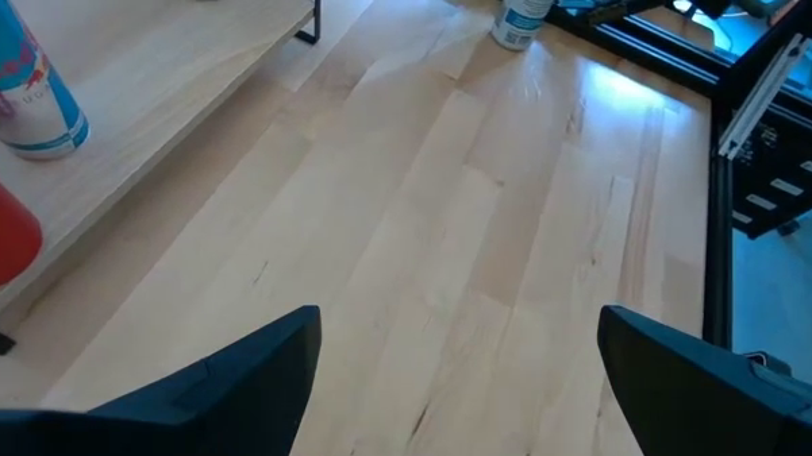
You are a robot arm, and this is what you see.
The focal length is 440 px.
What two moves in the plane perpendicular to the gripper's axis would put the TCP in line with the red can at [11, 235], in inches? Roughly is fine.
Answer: Left 10 in and down 1 in
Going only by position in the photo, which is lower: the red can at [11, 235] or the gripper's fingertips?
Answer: The gripper's fingertips
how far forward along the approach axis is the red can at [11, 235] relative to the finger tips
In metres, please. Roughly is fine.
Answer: 0.14 m
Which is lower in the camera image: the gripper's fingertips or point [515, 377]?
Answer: Point [515, 377]
